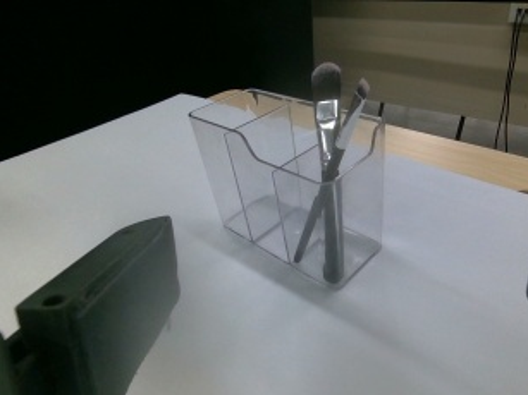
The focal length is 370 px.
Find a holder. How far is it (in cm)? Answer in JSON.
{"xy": [262, 117], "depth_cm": 25.5}
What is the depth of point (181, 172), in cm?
39.9
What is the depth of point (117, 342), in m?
0.066
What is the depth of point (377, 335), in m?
0.217
